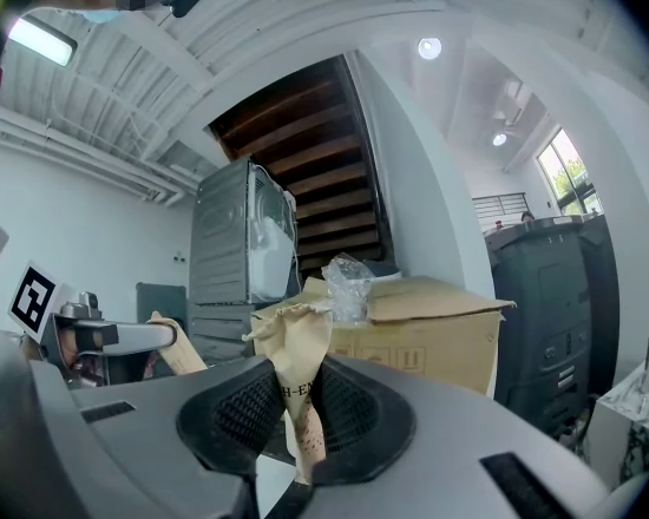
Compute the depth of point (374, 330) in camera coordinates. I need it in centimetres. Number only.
28.8
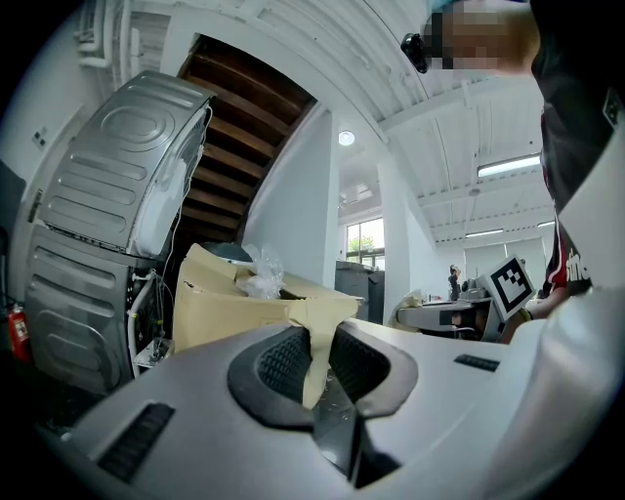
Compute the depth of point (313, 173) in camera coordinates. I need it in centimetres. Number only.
106.5
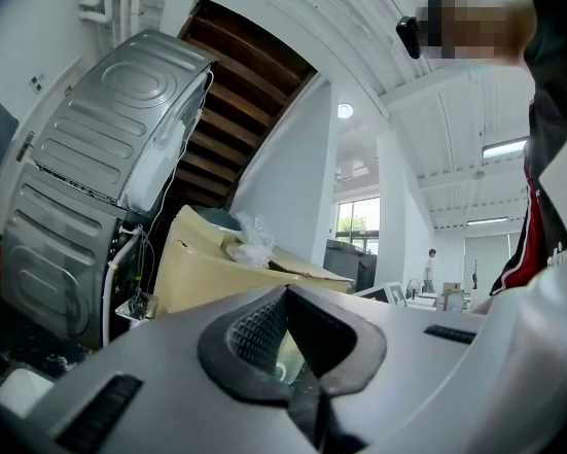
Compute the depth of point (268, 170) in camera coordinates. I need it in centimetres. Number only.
154.6
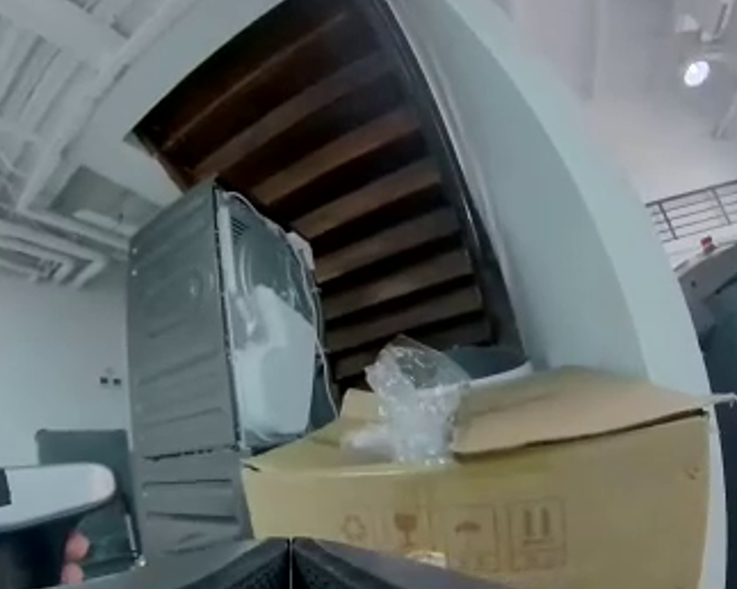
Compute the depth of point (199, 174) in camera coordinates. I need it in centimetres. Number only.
168.9
